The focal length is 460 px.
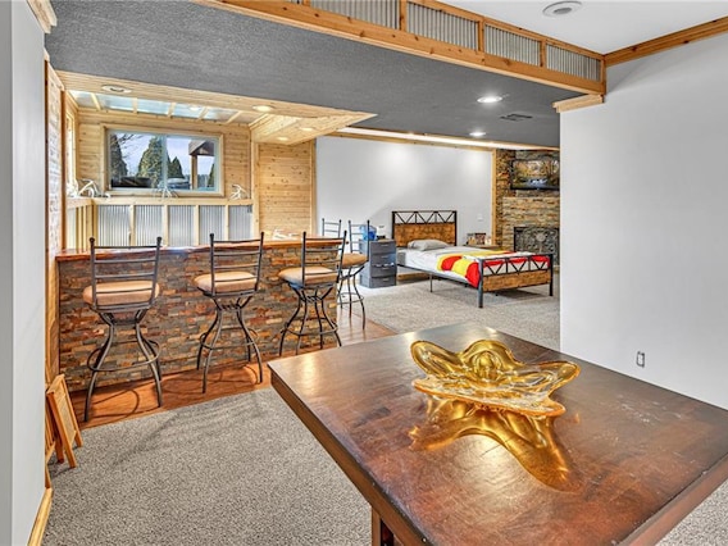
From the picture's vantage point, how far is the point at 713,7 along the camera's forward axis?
2646 mm

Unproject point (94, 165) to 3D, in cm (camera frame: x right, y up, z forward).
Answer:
(-397, 157, 661)

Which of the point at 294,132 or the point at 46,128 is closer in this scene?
the point at 46,128

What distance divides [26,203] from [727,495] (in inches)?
135

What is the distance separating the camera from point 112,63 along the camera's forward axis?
10.6 ft

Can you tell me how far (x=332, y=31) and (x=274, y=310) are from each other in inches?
106

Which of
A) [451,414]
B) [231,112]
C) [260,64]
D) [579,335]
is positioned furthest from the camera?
[231,112]

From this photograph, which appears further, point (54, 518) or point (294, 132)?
point (294, 132)

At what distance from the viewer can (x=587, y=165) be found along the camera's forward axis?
145 inches

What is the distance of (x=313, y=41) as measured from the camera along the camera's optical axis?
2829 millimetres

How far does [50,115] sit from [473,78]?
3047 millimetres

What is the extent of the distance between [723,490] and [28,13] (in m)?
3.85

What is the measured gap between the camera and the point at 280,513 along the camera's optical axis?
2.09 m

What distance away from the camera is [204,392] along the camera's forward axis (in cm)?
350

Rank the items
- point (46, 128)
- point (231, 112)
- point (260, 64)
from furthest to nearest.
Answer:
point (231, 112)
point (260, 64)
point (46, 128)

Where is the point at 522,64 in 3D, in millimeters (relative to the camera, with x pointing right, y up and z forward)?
(1027, 1354, 2996)

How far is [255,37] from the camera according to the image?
276 cm

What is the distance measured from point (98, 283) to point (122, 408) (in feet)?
3.16

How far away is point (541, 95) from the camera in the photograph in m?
4.22

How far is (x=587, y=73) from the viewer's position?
3.41m

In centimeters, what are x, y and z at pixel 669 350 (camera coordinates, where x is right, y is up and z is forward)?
(213, -54, 323)

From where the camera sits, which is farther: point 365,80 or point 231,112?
point 231,112

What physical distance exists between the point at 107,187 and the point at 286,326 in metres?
4.27
